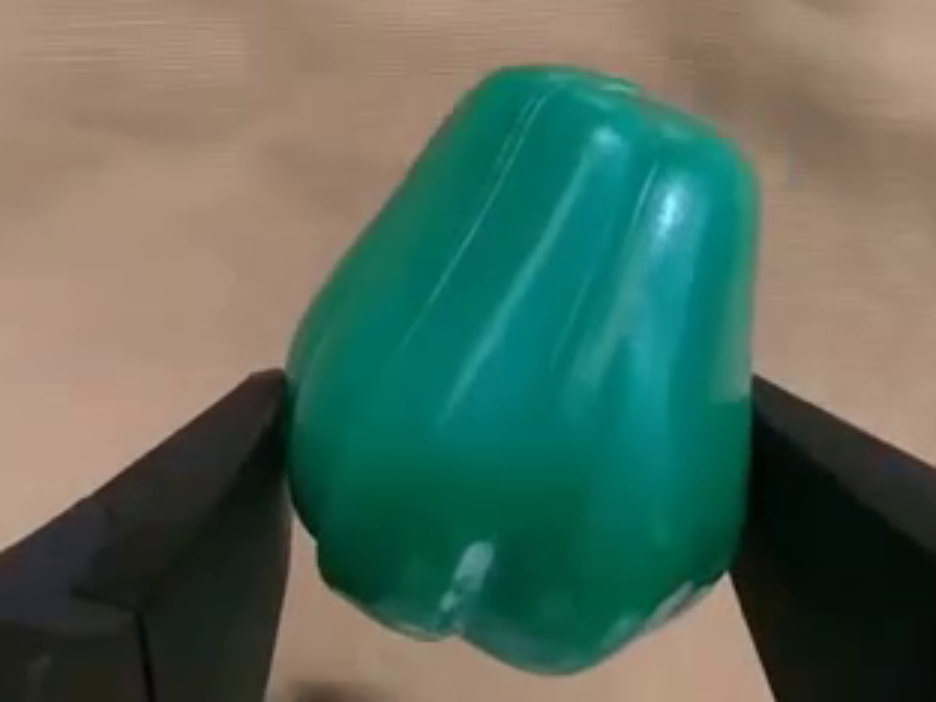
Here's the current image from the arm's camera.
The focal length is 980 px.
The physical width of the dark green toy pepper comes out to 4.4 cm.
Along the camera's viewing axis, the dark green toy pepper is 8.3 cm out.
